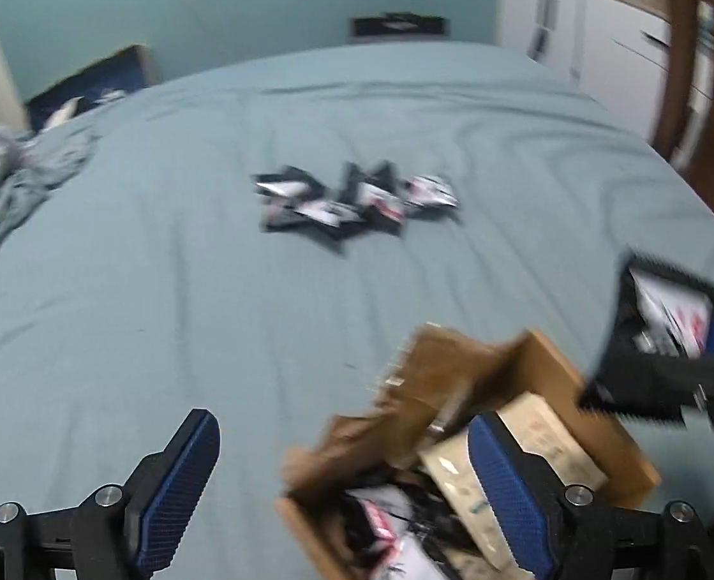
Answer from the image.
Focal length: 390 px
From where this photo was taken, how far away is pixel (x=179, y=2)? (Unit: mm)
Answer: 1239 mm
Estimate depth: pixel (x=56, y=147). (Unit: mm)
Answer: 630 mm
nearer the camera? pixel (x=540, y=36) or pixel (x=295, y=470)
Answer: pixel (x=295, y=470)
